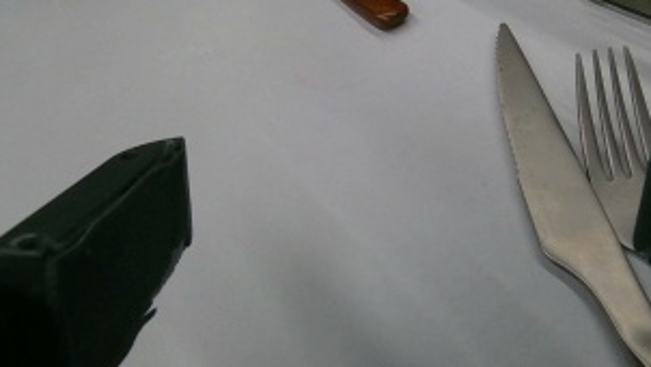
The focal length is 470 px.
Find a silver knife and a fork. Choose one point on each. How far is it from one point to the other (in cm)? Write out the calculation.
Silver knife: pixel (578, 240), depth ≈ 13.1 cm
Fork: pixel (617, 160), depth ≈ 14.8 cm
Gap in the image plane ≈ 2.9 cm
Depth gap = 14.8 - 13.1 = 1.7 cm
Total distance = sqrt(gap in the image plane^2 + depth gap^2) = sqrt(2.9^2 + 1.7^2) = 3.4 cm
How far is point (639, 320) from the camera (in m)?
0.116
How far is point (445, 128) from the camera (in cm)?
16.4
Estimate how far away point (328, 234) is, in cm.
14.5
